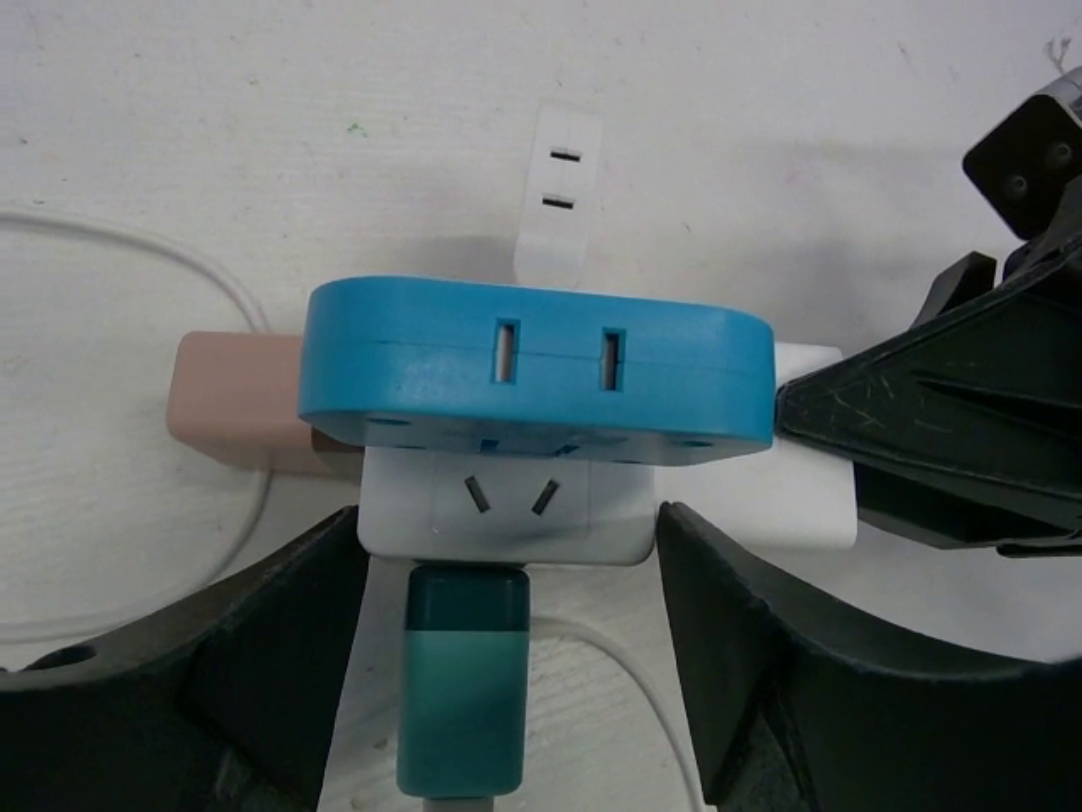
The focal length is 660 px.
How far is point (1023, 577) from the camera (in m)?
0.31
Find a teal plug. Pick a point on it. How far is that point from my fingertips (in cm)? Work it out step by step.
Where the fingertips would meet: at (515, 520), depth ~ 14.8 cm
Teal plug: at (467, 613), depth ~ 12.7 cm
Ahead = object depth - fingertip depth = 12.7 - 14.8 = -2.1 cm
Right of the fingertips ~ -0.8 cm
Down from the fingertips ~ 1.4 cm
Total distance = sqrt(ahead**2 + right**2 + down**2) = sqrt((-2.1)**2 + (-0.8)**2 + 1.4**2) = 2.6 cm
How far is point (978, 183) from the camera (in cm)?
24.2
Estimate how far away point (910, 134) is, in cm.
35.2
